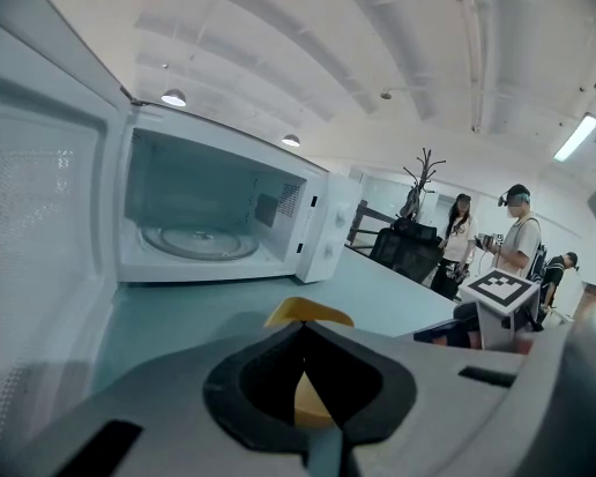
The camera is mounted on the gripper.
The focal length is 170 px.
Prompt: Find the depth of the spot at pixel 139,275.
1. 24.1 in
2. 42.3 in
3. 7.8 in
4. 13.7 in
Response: 3.

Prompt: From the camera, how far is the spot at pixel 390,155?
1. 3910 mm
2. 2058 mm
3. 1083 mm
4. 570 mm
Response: 1.

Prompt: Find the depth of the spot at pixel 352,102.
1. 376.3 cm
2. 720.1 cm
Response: 1.

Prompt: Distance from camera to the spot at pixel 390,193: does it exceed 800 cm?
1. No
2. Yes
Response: 1.

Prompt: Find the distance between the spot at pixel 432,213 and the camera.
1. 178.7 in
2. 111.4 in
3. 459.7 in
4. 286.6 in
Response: 1.

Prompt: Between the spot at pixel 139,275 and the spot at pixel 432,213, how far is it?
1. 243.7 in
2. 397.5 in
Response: 1.

